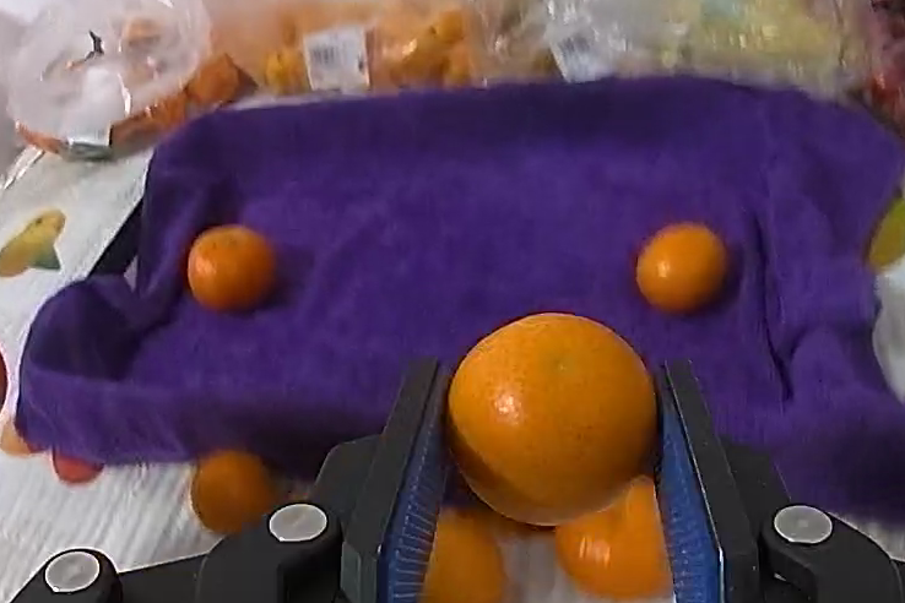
How broad is the orange seen at [552, 408]? About 2.9 centimetres across.
